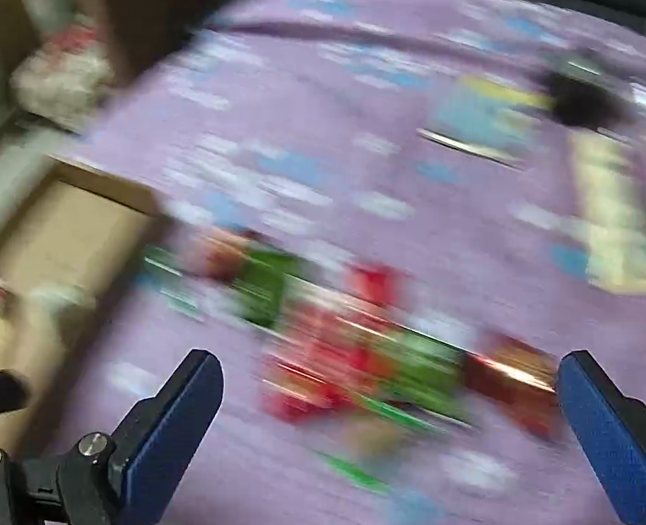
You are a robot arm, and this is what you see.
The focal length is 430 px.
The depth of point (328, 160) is 0.359 metres.
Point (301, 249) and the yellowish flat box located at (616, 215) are 0.230 metres apart.
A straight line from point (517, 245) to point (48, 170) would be 0.470 metres long.
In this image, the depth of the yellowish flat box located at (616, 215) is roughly 0.248 metres.
